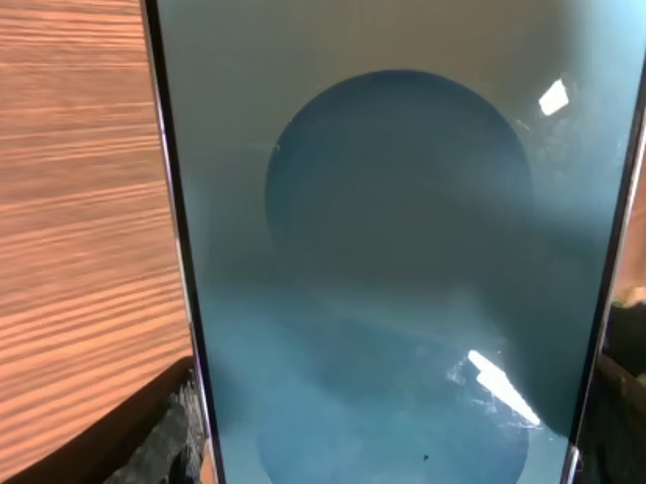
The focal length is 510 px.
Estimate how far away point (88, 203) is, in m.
0.190
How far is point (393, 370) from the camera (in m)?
0.086
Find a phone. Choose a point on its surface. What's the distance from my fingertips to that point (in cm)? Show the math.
Where the fingertips would meet: pixel (387, 383), depth ≈ 9.5 cm
Phone: pixel (408, 63), depth ≈ 6.9 cm
Ahead = object depth − fingertip depth = 6.9 − 9.5 = -2.6 cm
Right of the fingertips ≈ 0.3 cm
Down from the fingertips ≈ -5.3 cm
Straight-line distance = √(ahead² + right² + down²) = √((-2.6)² + 0.3² + (-5.3)²) = 5.9 cm
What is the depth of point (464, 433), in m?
0.092
